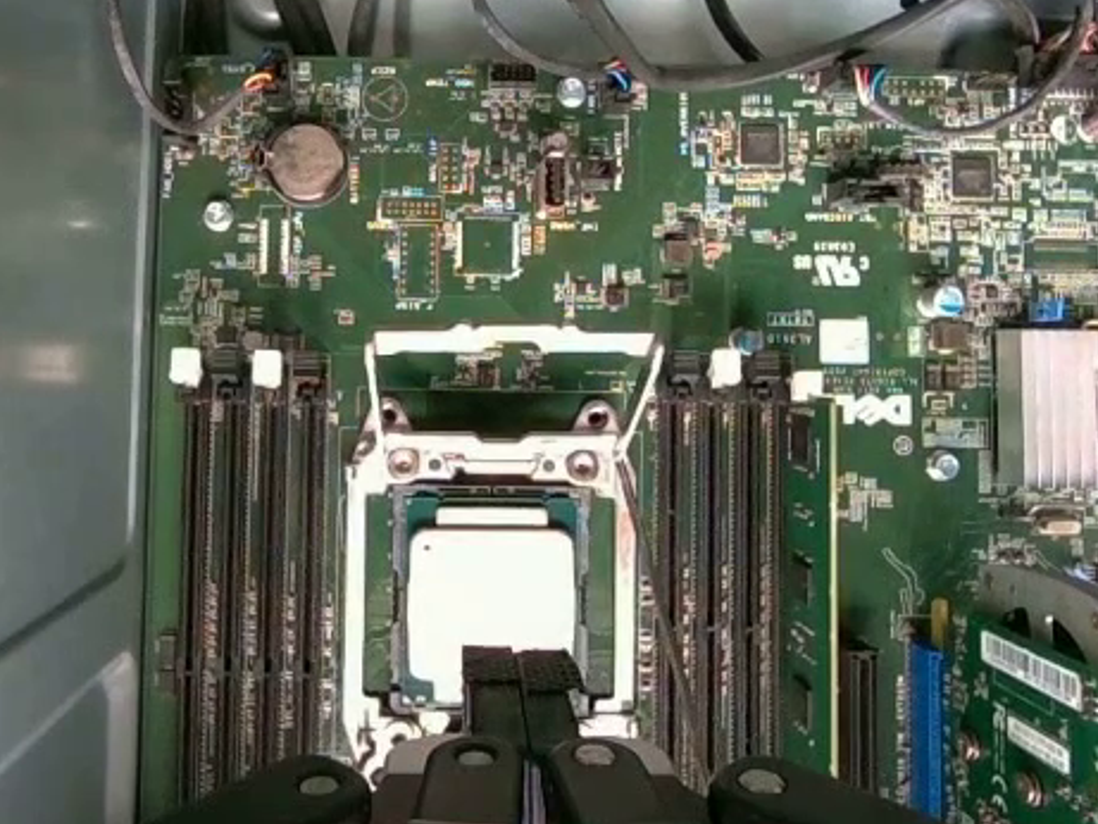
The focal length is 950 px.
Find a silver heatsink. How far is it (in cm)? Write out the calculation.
Location: (1089, 398)
Opposite edges: (1092, 329), (1092, 489)
Span in pixels = 489 − 329 = 160 px
True span ≈ 4.1 cm
Distance = focal length × true span ÷ span in pixels = 950 × 4.1 ÷ 160 = 24.3 cm
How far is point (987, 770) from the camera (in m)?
0.22
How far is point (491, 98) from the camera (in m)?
0.26
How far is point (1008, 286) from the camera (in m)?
0.25
